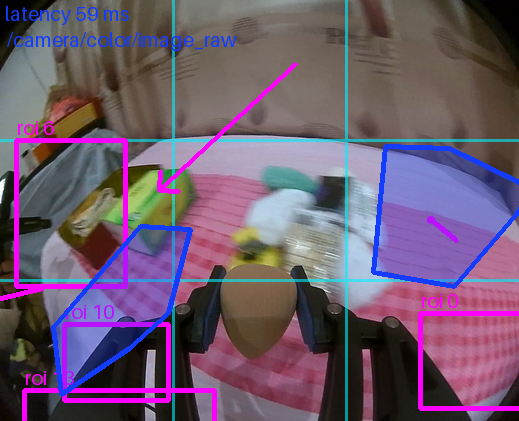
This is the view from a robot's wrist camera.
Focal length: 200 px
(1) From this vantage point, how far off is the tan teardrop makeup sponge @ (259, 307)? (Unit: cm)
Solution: 9.2 centimetres
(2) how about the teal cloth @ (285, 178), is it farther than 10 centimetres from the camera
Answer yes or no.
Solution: yes
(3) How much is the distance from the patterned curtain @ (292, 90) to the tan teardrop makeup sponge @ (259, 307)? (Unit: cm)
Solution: 44.8 centimetres
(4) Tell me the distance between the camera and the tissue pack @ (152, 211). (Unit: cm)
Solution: 23.0 centimetres
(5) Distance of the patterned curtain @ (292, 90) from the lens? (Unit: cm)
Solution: 38.4 centimetres
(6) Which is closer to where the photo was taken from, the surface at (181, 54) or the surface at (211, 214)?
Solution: the surface at (211, 214)
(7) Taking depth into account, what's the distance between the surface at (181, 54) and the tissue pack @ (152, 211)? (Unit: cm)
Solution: 48.4 centimetres
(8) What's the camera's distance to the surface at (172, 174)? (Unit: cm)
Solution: 27.2 centimetres
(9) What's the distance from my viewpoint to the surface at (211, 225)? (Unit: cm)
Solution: 26.6 centimetres
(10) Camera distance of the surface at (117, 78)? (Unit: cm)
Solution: 42.0 centimetres
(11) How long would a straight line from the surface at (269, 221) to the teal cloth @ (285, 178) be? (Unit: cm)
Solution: 7.0 centimetres
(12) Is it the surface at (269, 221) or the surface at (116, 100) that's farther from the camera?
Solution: the surface at (116, 100)
